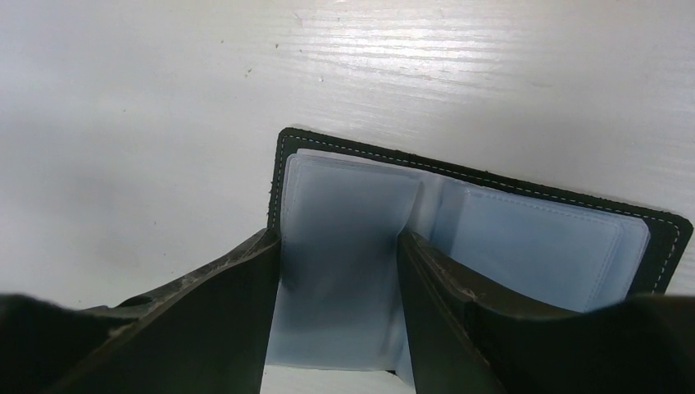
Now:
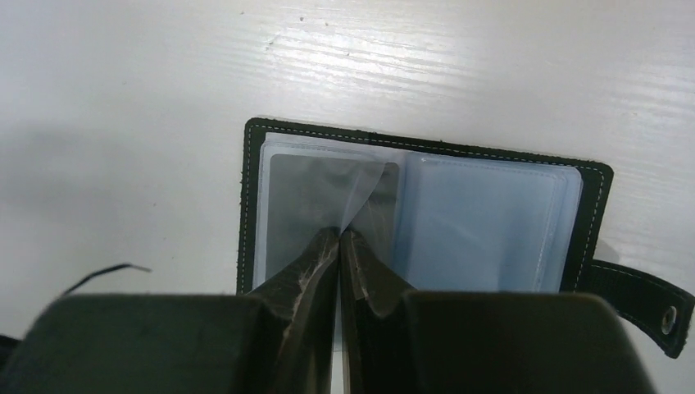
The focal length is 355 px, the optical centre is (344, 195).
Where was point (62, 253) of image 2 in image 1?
[82, 261]
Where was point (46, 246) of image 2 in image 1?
[69, 255]
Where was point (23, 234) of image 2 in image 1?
[51, 243]
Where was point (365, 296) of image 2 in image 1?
on the gripper
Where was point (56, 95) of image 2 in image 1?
[70, 120]
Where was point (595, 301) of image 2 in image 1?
on the gripper
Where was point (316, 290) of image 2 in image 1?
on the gripper
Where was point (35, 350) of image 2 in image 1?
on the gripper
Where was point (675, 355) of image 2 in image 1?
out of view
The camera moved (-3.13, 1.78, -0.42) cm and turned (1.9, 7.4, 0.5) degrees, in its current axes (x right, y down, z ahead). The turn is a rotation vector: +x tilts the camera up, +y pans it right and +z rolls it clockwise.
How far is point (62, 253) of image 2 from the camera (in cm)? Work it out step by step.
In image 1: (82, 261)
Lens distortion: small
Corrected for the turn = (82, 261) rotated by (-1.9, -7.4, -0.5) degrees = (2, 284)
Parallax in x = 2 - 62 = -60 px
Pixels from centre = 2 - 344 = -342 px
Depth = (focal length · move right - pixels from centre · move ahead) / parallax = (355 · (-3.13) - (-342) · (-0.42)) / (-60) = (-1111.15 - 143.64) / (-60) = -1254.79 / (-60) = 20.9 cm
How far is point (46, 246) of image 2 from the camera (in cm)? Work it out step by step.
In image 1: (69, 255)
Lens distortion: small
Corrected for the turn = (69, 255) rotated by (-1.9, -7.4, -0.5) degrees = (-15, 278)
Parallax in x = -15 - 46 = -61 px
Pixels from centre = -15 - 344 = -359 px
Depth = (focal length · move right - pixels from centre · move ahead) / parallax = (355 · (-3.13) - (-359) · (-0.42)) / (-61) = (-1111.15 - 150.78) / (-61) = -1261.93 / (-61) = 20.7 cm
